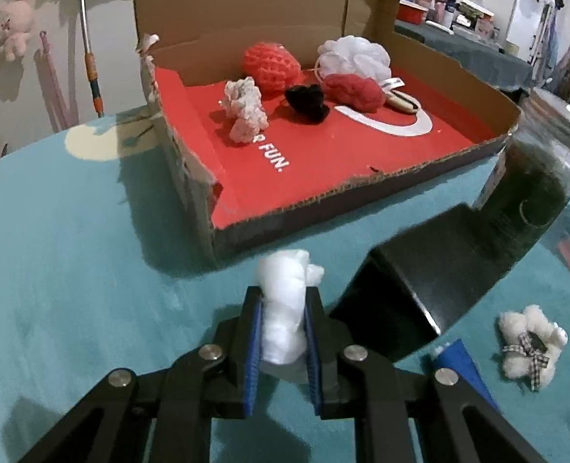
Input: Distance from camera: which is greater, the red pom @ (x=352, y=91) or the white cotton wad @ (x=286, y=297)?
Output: The red pom.
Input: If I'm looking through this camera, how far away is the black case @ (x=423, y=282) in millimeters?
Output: ~95 mm.
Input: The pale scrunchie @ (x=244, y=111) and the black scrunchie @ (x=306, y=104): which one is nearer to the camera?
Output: The pale scrunchie.
